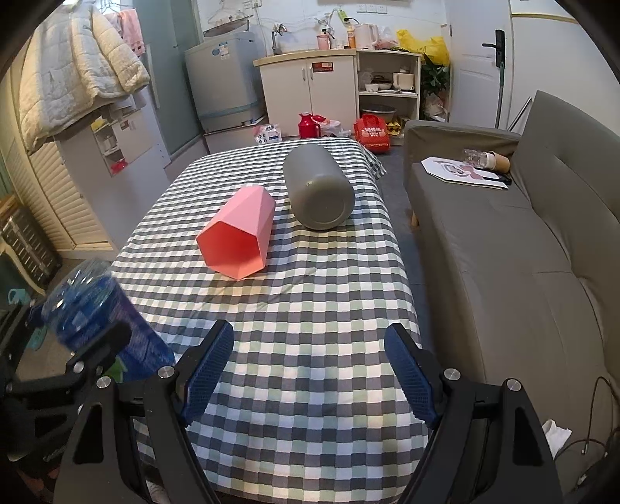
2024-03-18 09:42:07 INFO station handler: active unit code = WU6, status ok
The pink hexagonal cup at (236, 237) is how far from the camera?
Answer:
19.8 centimetres
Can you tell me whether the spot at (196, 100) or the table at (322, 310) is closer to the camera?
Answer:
the table at (322, 310)
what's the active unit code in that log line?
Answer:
the active unit code is WU6.
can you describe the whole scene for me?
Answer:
black gripper jaws with blue pads reach over a table covered in a checked cloth, where a pink hexagonal cup and a grey rounded container lie on their sides, and there's a blue see-through bottle at the left. a grey sofa runs along the right side with some papers and a cup on it. at the back there's a white cabinet, a washing machine and a door, and a pale padded jacket hangs at the upper left.
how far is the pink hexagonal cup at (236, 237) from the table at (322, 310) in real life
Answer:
9.5 centimetres
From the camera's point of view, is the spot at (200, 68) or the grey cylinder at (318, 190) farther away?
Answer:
the spot at (200, 68)
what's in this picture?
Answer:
a table with a checked cloth in a lived-in room, with a pink hexagonal cup and a grey cylinder lying on it and black gripper fingers in the foreground.
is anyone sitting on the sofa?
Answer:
no, there's nobody on the sofa.
